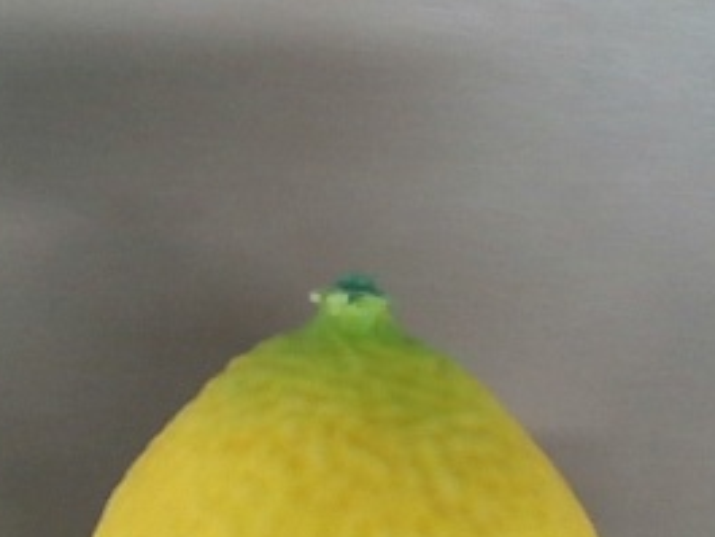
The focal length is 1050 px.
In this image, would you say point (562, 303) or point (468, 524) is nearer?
point (468, 524)

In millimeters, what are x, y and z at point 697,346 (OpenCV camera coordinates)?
(71, 16, 214)

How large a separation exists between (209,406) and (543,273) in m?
0.111

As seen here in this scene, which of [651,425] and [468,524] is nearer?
[468,524]

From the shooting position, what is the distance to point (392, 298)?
0.712 feet

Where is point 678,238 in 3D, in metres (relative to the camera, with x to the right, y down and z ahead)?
(0.066, -0.006, 0.210)

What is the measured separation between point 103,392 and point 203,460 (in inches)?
4.77

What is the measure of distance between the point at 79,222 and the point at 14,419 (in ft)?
0.150

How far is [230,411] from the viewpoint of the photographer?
115 mm

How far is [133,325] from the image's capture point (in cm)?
22.2

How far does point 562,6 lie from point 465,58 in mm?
22

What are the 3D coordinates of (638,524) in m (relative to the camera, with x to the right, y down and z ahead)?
(0.061, 0.056, 0.223)

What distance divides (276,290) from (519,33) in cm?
7.2

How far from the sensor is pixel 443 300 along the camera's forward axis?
0.709 ft

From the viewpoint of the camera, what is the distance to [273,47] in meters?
0.208

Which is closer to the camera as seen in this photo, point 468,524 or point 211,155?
point 468,524

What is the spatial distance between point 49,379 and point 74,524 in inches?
1.31

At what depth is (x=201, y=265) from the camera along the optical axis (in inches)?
8.60

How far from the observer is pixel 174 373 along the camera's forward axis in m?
0.224

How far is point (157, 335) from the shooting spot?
22.2 centimetres

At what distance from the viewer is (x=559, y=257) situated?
0.697 feet
